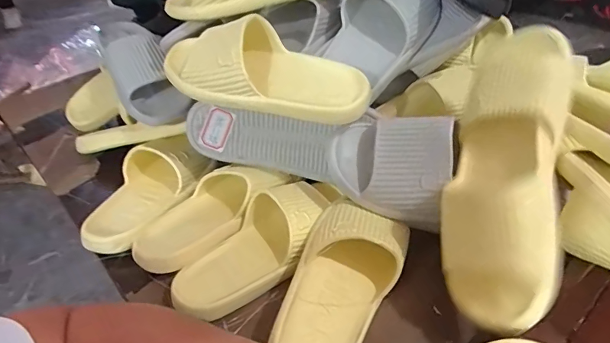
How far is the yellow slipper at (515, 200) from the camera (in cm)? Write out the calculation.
Edges: (517, 29), (497, 334)
True size across the view ≈ 29.5 cm
Size in pixels = √((517 - 497)² + (334 - 29)²) = 306 px
Focal length ≈ 430 px
Distance = focal length × true size / size in pixels = 430 × 29.5 / 306 = 41.5 cm
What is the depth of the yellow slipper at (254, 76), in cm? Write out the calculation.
Edges: (165, 55), (371, 91)
True size across the view ≈ 24.6 cm
Size in pixels = √((371 - 165)² + (91 - 55)²) = 209 px
Distance = focal length × true size / size in pixels = 430 × 24.6 / 209 = 50.6 cm
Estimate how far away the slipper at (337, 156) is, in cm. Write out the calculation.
Edges: (188, 139), (455, 156)
True size across the view ≈ 33.5 cm
Size in pixels = √((455 - 188)² + (156 - 139)²) = 268 px
Distance = focal length × true size / size in pixels = 430 × 33.5 / 268 = 53.8 cm
